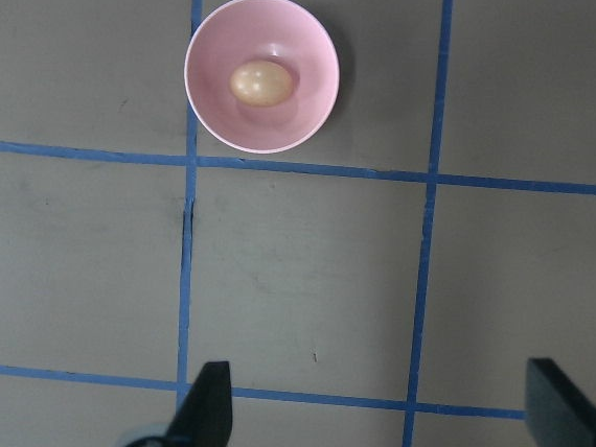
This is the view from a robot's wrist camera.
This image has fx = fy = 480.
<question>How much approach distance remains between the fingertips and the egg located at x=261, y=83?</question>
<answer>Approximately 11.6in</answer>
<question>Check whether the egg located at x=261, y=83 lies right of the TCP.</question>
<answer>No</answer>
